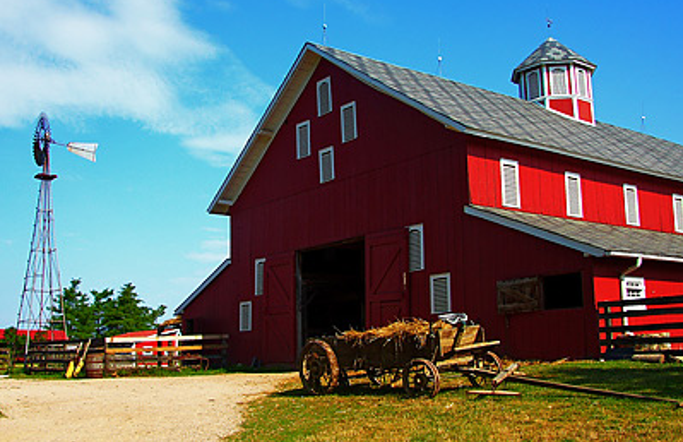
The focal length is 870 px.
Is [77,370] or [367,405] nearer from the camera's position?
[367,405]

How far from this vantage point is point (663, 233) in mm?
28678

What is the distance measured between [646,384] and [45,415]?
10.6m

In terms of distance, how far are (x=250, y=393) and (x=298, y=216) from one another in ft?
36.0

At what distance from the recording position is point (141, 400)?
1842 cm

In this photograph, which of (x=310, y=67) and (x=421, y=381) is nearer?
(x=421, y=381)

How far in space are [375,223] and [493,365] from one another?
33.1 ft

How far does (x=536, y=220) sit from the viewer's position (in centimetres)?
2368

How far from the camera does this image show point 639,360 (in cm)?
1912

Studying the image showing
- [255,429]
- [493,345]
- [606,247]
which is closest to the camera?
[255,429]

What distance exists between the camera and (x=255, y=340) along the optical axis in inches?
1188

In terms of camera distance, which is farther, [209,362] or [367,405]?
[209,362]

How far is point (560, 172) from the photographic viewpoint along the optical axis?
26532 mm

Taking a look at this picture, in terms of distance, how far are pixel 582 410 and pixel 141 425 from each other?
22.9 ft

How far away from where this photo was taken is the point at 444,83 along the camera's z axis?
3107 cm

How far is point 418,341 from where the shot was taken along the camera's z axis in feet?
49.4

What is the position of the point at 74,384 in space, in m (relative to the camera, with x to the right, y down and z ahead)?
(-7.35, 4.50, 23.76)

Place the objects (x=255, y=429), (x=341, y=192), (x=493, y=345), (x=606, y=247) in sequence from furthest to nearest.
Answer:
1. (x=341, y=192)
2. (x=606, y=247)
3. (x=493, y=345)
4. (x=255, y=429)

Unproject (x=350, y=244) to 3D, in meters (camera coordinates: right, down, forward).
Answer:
(0.27, 0.73, 27.84)

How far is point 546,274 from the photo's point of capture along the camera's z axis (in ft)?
70.2

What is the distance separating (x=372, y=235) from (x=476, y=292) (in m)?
4.56

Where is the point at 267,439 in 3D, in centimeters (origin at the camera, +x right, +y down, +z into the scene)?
(-103, 303, 1213)

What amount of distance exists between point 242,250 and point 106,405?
14.4 m
